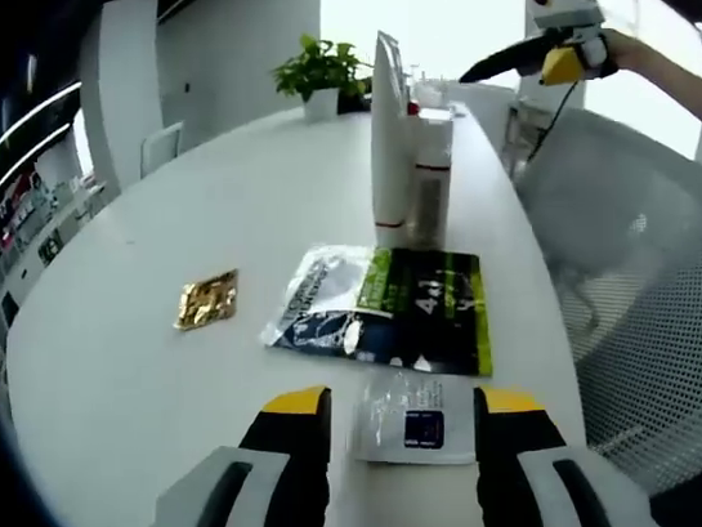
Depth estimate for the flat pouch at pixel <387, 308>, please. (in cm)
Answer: 19.6 centimeters
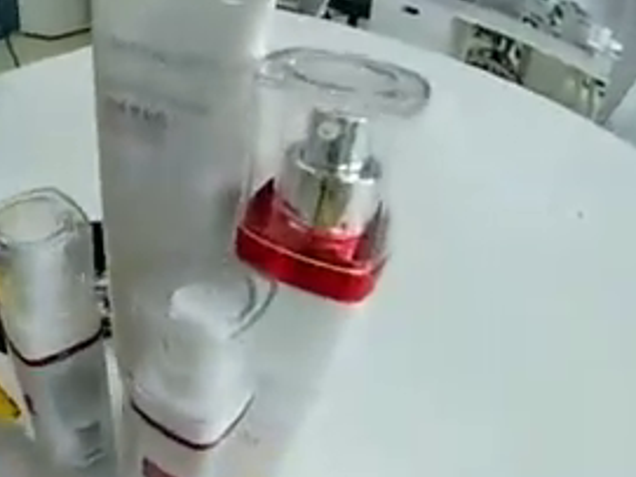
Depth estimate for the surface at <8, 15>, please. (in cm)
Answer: 304.0 centimeters
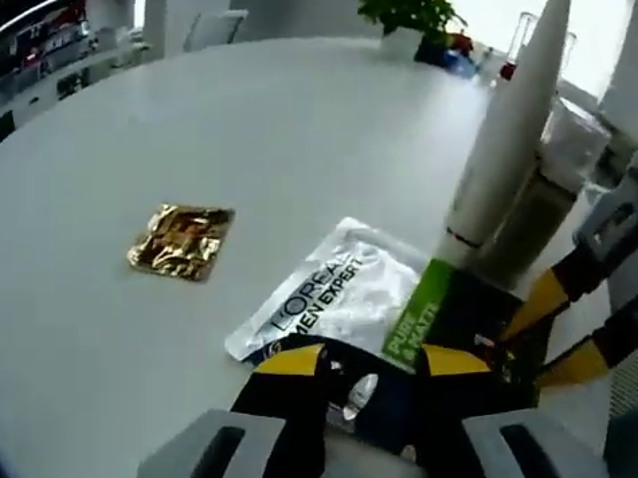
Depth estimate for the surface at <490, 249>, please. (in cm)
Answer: 14.8 centimeters
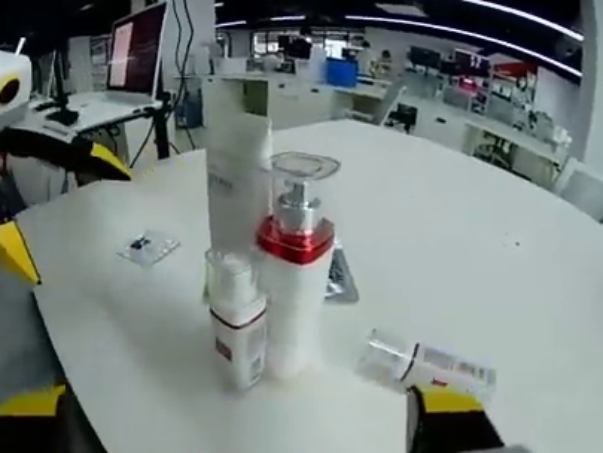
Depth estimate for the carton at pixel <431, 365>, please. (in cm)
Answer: 21.6 centimeters
